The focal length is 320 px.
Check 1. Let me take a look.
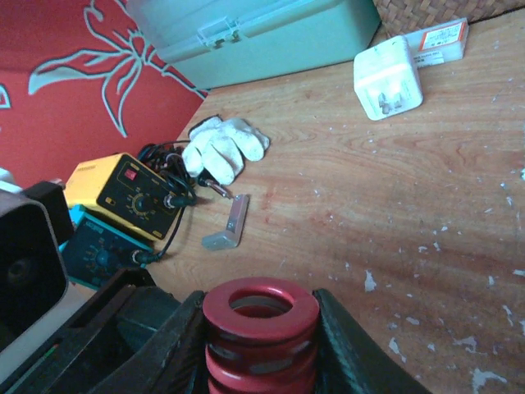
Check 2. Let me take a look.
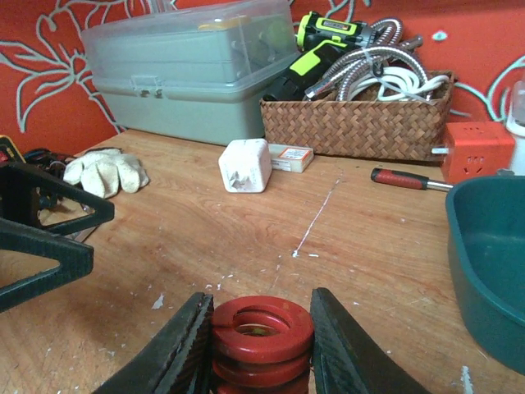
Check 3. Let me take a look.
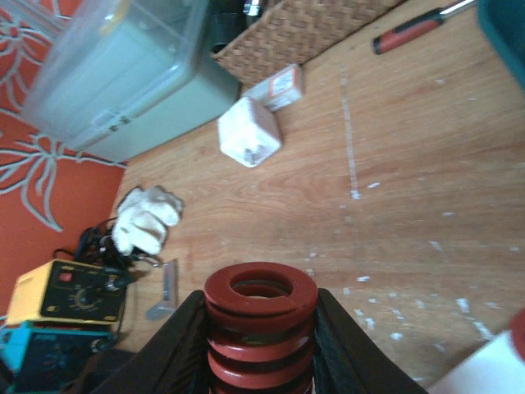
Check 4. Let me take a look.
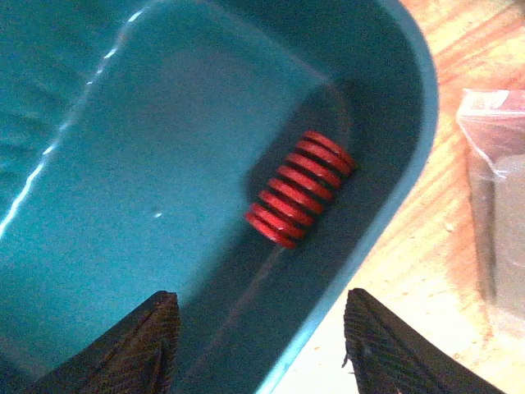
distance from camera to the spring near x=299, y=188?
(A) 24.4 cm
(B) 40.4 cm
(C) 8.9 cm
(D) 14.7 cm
D
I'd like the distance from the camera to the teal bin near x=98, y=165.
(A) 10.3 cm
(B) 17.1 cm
B
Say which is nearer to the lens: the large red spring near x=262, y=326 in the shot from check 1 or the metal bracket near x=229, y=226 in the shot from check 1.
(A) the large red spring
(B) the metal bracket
A
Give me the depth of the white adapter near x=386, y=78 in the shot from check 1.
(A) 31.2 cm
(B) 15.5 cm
A
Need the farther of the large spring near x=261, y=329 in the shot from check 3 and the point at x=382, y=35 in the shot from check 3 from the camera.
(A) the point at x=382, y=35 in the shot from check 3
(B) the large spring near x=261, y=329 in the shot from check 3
A
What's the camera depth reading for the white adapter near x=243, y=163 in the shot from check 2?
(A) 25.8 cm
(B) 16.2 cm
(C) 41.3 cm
C
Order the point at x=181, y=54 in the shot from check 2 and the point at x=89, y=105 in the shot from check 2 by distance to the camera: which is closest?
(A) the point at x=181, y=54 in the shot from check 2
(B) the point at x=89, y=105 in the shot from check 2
A
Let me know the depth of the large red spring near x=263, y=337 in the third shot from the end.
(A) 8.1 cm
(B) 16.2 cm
A
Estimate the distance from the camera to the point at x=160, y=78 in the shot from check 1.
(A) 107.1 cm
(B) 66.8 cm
B
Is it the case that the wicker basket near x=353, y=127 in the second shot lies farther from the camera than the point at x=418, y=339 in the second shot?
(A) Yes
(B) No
A
